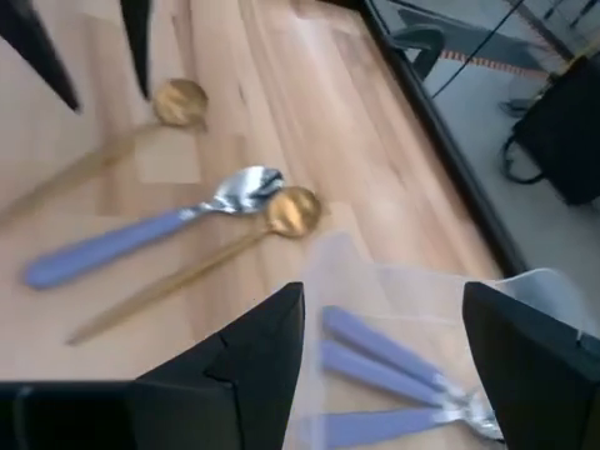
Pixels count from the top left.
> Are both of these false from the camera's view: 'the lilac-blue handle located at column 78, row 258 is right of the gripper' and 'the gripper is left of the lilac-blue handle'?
Yes
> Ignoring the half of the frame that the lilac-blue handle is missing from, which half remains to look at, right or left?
Left
